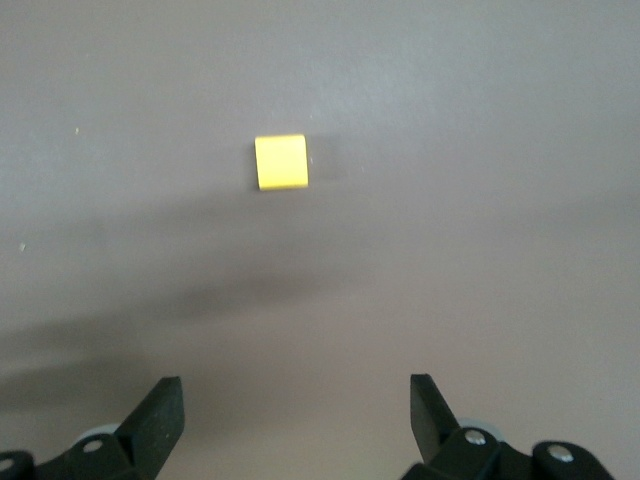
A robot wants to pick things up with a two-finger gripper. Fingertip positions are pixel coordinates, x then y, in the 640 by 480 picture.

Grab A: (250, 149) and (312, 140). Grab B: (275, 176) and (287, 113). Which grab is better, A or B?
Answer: A

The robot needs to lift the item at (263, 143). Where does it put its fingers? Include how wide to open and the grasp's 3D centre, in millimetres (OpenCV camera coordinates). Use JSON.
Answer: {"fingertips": [[250, 163], [316, 160]], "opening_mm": 71, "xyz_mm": [-42, -86, 417]}

